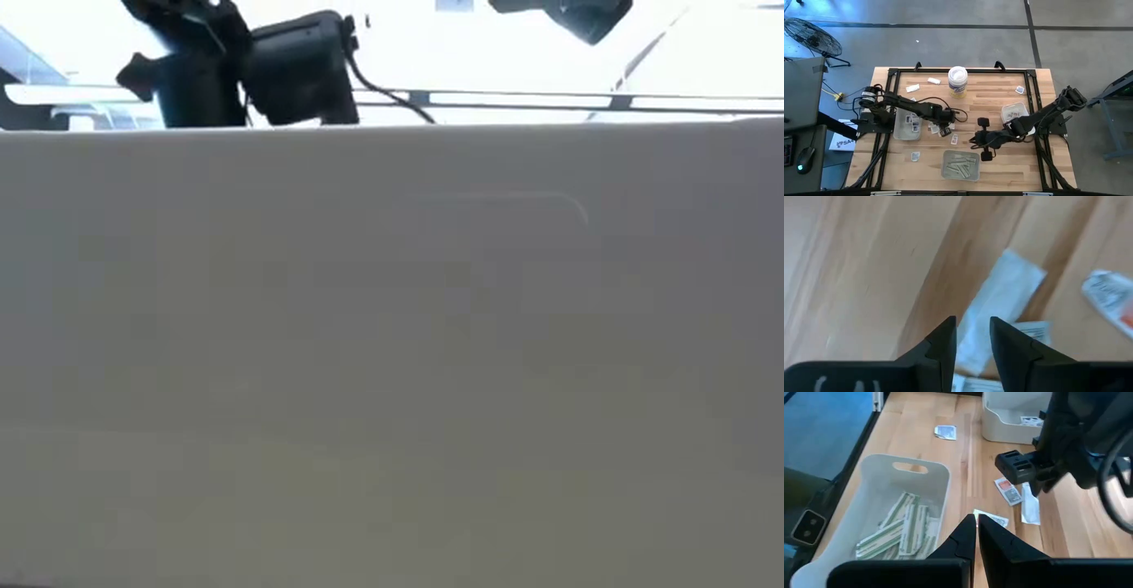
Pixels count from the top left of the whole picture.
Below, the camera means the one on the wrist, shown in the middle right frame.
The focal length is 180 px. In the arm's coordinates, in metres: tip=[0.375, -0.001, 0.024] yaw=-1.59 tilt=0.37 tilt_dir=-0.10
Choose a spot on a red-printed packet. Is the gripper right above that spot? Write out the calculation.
Red-printed packet: pixel (1111, 294)
Where the gripper would land: (973, 322)
Gap right in the image ~ 0.098 m
Gap up in the image ~ 0.020 m
Image right, in the arm's axes = (cos(yaw), sin(yaw)) = (cos(-1.59), sin(-1.59)) = (-0.019, -1.000)
Image up, in the arm's axes = (-sin(yaw), cos(yaw)) = (1.000, -0.019)
Move = gap right * image right + gap up * image up = 0.098 * (-0.019, -1.000) + 0.020 * (1.000, -0.019) = (0.018, -0.098) m
Goal = tip + move = (0.375, -0.001) + (0.018, -0.098) = (0.393, -0.099) m
Distance to move = sqrt(0.018**2 + (-0.098)**2) = 0.100 m
Lined up (within 0.02 m)? 0.100 >= 0.02, so no
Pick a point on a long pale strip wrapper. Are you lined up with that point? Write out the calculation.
Long pale strip wrapper: pixel (999, 302)
Where the gripper would land: (973, 322)
Gap right in the image ~ 0.018 m
Gap up in the image ~ 0.014 m
Image right, in the arm's axes = (cos(yaw), sin(yaw)) = (cos(-1.59), sin(-1.59)) = (-0.019, -1.000)
Image up, in the arm's axes = (-sin(yaw), cos(yaw)) = (1.000, -0.019)
Move = gap right * image right + gap up * image up = 0.018 * (-0.019, -1.000) + 0.014 * (1.000, -0.019) = (0.014, -0.018) m
Goal = tip + move = (0.375, -0.001) + (0.014, -0.018) = (0.389, -0.019) m
Distance to move = sqrt(0.014**2 + (-0.018)**2) = 0.023 m
Lined up (within 0.02 m)? 0.023 >= 0.02, so no
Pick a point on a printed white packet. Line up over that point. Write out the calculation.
Printed white packet: pixel (1032, 331)
Where the gripper would land: (973, 322)
Gap right in the image ~ 0.042 m
Gap up in the image ~ -0.006 m
Image right, in the arm's axes = (cos(yaw), sin(yaw)) = (cos(-1.59), sin(-1.59)) = (-0.019, -1.000)
Image up, in the arm's axes = (-sin(yaw), cos(yaw)) = (1.000, -0.019)
Move = gap right * image right + gap up * image up = 0.042 * (-0.019, -1.000) + (-0.006) * (1.000, -0.019) = (-0.007, -0.042) m
Goal = tip + move = (0.375, -0.001) + (-0.007, -0.042) = (0.368, -0.043) m
Distance to move = sqrt((-0.007)**2 + (-0.042)**2) = 0.043 m
Lined up before moving (within 0.02 m)? 0.043 >= 0.02, so no
